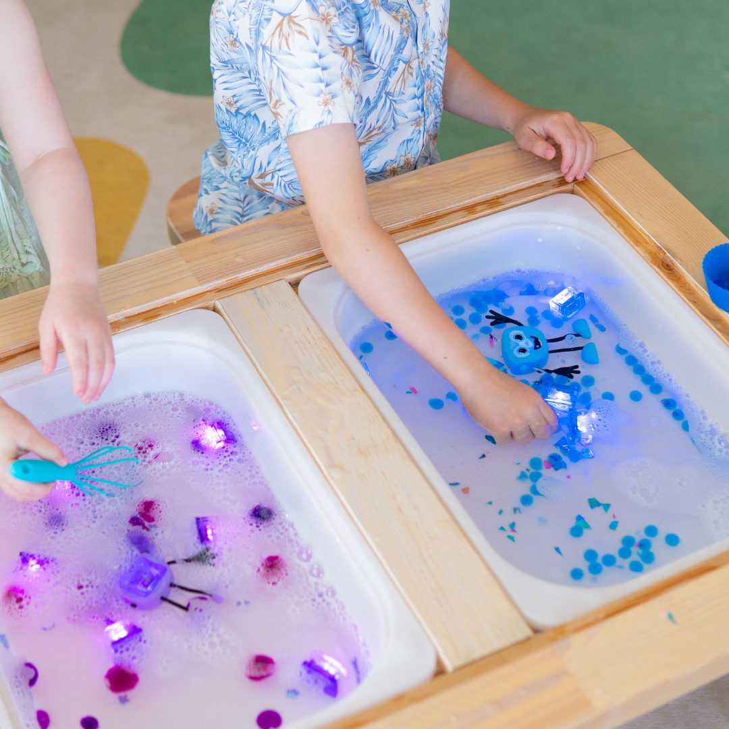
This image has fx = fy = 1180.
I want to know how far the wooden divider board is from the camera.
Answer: 1122 mm
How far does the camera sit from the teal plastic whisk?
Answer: 1141 mm
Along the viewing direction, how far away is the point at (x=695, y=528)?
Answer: 1199 mm
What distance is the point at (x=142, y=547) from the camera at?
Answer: 1195 mm
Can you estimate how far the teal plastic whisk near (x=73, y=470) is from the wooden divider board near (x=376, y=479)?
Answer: 295 mm
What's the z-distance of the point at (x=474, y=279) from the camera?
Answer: 1417 mm
